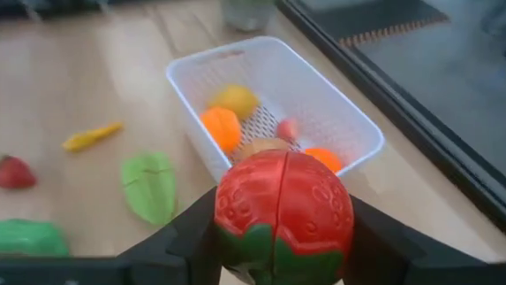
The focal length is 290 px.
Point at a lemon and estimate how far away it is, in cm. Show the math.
Location: (236, 98)
Opposite edges: (219, 94), (255, 108)
Apparent size = √((255 − 219)² + (108 − 94)²) = 39 px
True size ≈ 4.7 cm
Depth = focal length × true size / apparent size = 290 × 4.7 / 39 = 34.9 cm
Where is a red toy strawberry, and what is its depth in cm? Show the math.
Location: (8, 173)
Opposite edges: (0, 187), (7, 156)
Apparent size = √((7 − 0)² + (187 − 156)²) = 32 px
True size ≈ 3.1 cm
Depth = focal length × true size / apparent size = 290 × 3.1 / 32 = 28.1 cm
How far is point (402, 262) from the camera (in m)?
0.063
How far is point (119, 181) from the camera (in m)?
0.311
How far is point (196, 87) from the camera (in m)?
0.334
